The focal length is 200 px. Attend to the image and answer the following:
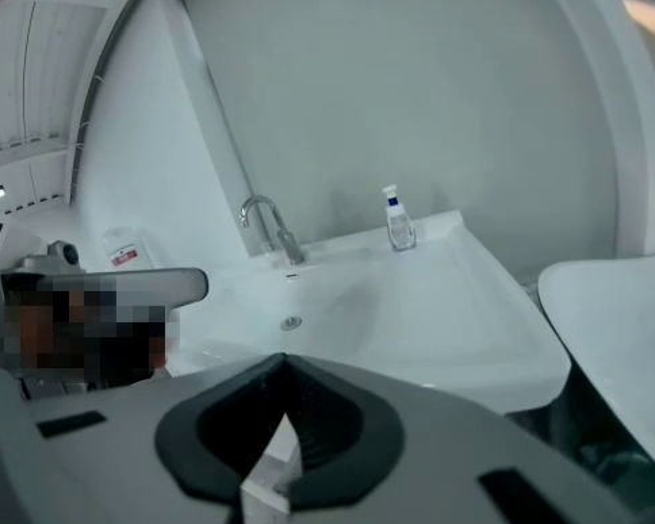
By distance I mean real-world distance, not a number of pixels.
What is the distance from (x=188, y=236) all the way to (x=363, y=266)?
92.7 centimetres

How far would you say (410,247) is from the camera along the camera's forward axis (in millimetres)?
510

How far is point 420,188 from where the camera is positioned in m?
0.66

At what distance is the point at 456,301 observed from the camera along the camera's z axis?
0.875 feet

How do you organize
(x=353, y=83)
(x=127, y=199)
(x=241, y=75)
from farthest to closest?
(x=127, y=199) > (x=241, y=75) > (x=353, y=83)

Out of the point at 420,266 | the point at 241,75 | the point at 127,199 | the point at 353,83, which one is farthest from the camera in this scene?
the point at 127,199

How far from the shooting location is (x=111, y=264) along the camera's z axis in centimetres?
94.5

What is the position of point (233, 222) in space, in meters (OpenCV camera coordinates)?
(-0.392, -0.166, 0.788)

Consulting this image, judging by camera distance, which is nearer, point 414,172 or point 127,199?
point 414,172

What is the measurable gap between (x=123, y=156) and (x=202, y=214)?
3.041 feet

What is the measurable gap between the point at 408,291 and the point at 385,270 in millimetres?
122

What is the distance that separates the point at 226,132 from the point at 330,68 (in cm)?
52.6

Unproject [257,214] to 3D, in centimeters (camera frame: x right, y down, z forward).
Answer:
(-31.9, -22.0, 89.0)

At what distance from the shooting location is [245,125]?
742mm

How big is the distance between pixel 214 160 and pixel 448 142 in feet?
2.87

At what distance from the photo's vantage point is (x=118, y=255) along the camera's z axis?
0.98 metres

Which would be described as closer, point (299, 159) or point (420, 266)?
point (420, 266)

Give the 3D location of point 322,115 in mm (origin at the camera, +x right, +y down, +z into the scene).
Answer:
(-3, -531, 651)

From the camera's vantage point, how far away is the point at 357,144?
0.66 metres

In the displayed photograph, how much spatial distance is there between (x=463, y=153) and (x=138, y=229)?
1888 mm

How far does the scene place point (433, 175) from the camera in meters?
0.63

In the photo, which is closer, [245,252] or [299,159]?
[299,159]

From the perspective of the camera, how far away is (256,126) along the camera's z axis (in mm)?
732
